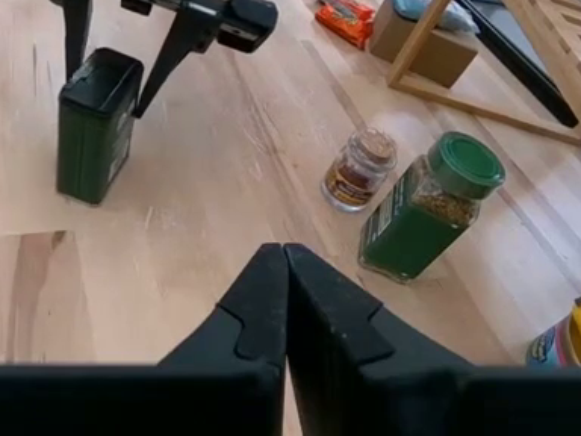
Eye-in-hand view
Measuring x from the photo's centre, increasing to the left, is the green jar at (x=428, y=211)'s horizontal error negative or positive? negative
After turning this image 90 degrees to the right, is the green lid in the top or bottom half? bottom
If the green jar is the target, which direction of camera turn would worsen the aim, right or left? left
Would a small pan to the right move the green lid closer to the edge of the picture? no
